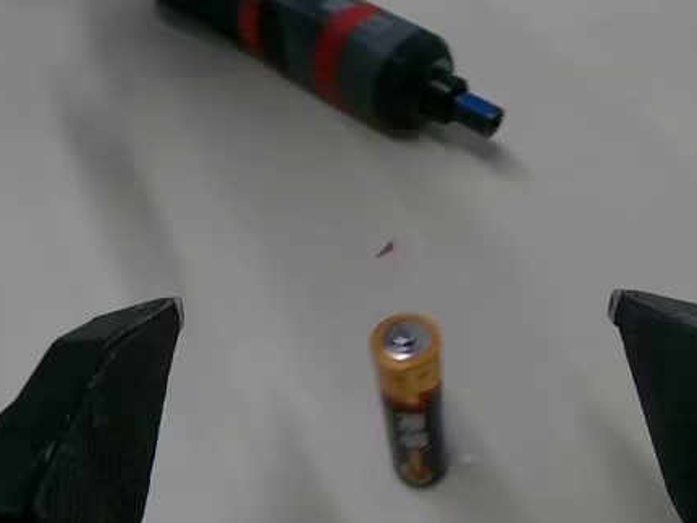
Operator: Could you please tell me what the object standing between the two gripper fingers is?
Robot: It is a cylindrical battery with a copper-coloured top and a black lower part.
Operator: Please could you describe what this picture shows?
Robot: Two dark gripper fingers are open over a pale surface with a copper-and-black battery between them, a small dark fragment beyond it, and a dark cylindrical object with red bands and a blue-tipped end at the top.
Operator: farther from camera: pixel [96, 361] or the small battery at pixel [409, 399]?
Robot: the small battery at pixel [409, 399]
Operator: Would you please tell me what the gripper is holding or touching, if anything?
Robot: The gripper's fingers are open and are not holding anything.
Operator: From the camera's point of view, is the point at pixel [299, 20] more than 40 centimeters away? Reply YES or NO.
Robot: NO
